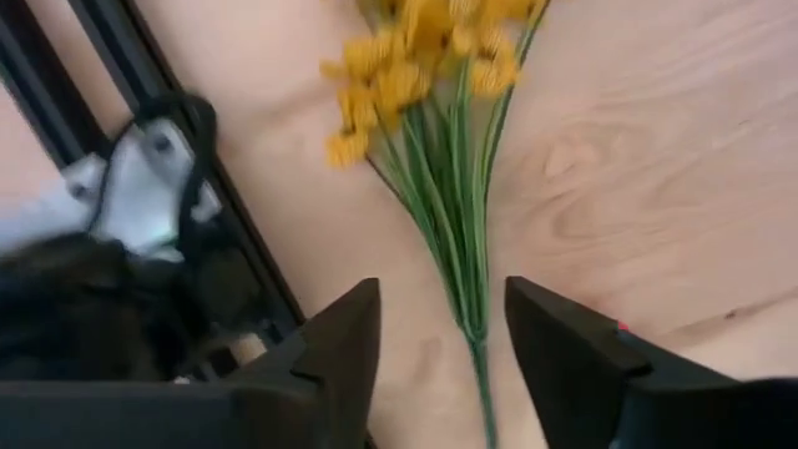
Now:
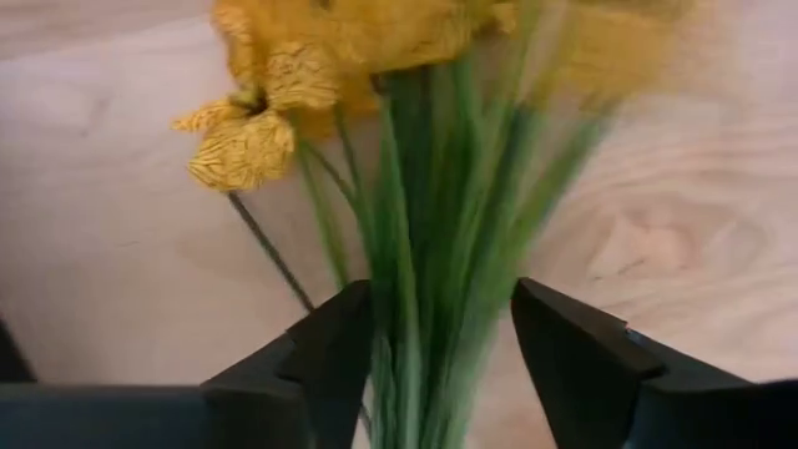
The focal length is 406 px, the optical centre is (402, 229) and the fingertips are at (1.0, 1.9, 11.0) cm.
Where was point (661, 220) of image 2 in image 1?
[581, 138]
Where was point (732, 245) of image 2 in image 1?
[628, 143]
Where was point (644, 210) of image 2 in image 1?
[570, 134]
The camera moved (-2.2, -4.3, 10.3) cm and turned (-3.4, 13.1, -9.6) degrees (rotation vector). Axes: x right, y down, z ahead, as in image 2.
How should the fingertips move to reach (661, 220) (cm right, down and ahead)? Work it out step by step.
Match in image 1: (581, 138)
Lens distortion: small
Corrected for the turn = (581, 138) rotated by (3.4, -13.1, 9.6) degrees = (494, 142)
Shift in x = 494 - 661 = -167 px
Pixels from centre = 494 - 402 = 92 px
Depth = (focal length · move right - pixels from centre · move ahead) / shift = (406 · (-2.2) - 92 · 10.3) / (-167) = (-893.2 - 947.6) / (-167) = -1840.8 / (-167) = 11.0 cm
Right of the camera = (x - centre x) · depth / focal length = (661 - 402) · 11.0 / 406 = 7.0 cm
Down from the camera = (y - centre y) · depth / focal length = (220 - 229) · 11.0 / 406 = -0.2 cm
From the fingertips = (right, down, depth) - fingertips = (7.0, -0.2, 11.0) - (1.0, 1.9, 11.0) = (6.0, -2.1, 0.0) cm
Would the fingertips close on that exact spot? no
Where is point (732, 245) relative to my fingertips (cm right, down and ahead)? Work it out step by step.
Match in image 1: (628, 143)
Lens distortion: small
Corrected for the turn = (628, 143) rotated by (3.4, -13.1, 9.6) degrees = (532, 155)
Shift in x = 532 - 732 = -200 px
Pixels from centre = 532 - 402 = 130 px
Depth = (focal length · move right - pixels from centre · move ahead) / shift = (406 · (-2.2) - 130 · 10.3) / (-200) = (-893.2 - 1339) / (-200) = -2232.2 / (-200) = 11.2 cm
Right of the camera ≈ 9.3 cm
Down from the camera ≈ 0.4 cm
From the fingertips = (right, down, depth) - fingertips = (9.3, 0.4, 11.2) - (1.0, 1.9, 11.0) = (8.3, -1.5, 0.2) cm
Would the fingertips close on that exact spot? no
